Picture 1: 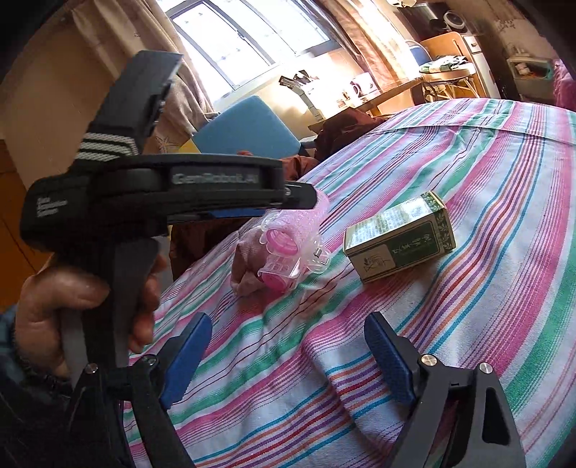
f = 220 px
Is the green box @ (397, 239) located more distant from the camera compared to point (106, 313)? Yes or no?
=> Yes.
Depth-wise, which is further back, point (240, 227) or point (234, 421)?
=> Point (240, 227).
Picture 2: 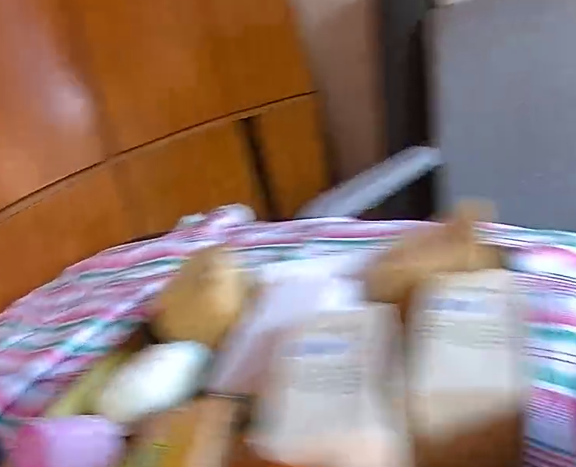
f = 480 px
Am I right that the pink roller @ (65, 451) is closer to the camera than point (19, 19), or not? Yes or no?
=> Yes.
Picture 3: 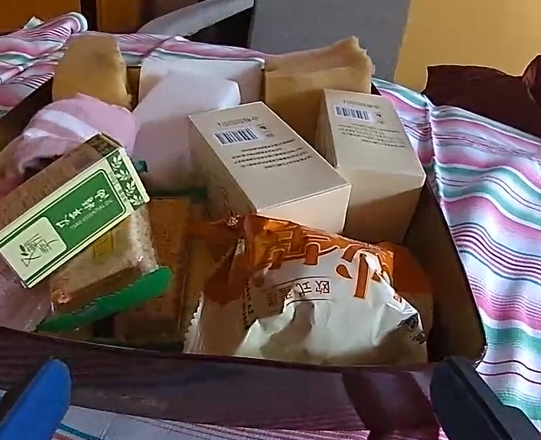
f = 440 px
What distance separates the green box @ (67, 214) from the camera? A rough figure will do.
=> 0.17 meters.
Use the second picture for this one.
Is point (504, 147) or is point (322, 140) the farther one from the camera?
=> Point (322, 140).
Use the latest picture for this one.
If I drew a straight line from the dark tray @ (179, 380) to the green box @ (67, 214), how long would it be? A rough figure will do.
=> 0.08 meters.
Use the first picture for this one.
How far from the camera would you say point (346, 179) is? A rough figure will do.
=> 0.31 meters.
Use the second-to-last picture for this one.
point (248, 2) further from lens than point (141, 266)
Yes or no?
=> Yes.
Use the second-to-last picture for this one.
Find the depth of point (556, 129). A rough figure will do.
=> 0.84 meters.
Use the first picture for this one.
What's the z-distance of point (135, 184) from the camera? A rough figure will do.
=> 0.06 meters.
